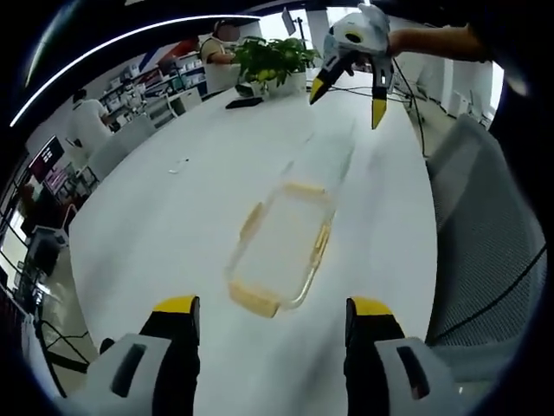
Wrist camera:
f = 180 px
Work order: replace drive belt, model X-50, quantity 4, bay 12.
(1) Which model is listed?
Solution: X-50
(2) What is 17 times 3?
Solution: 51
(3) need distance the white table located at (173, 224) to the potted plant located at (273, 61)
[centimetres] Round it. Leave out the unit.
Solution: 73
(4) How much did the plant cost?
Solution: The photo can't show its price.
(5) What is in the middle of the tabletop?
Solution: It is a clear, rounded rectangular container with tan or yellowish clips along its sides.
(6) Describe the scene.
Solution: A wide-angle view shows a white table in a bright indoor workspace, with a clear container and a leafy green plant on it. A gripper with yellow-tipped fingers reaches in from the upper right, and another gripper's fingers show at the bottom. People, chairs and cluttered shelves are in the background.
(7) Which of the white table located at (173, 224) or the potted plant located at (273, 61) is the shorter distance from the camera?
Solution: white table
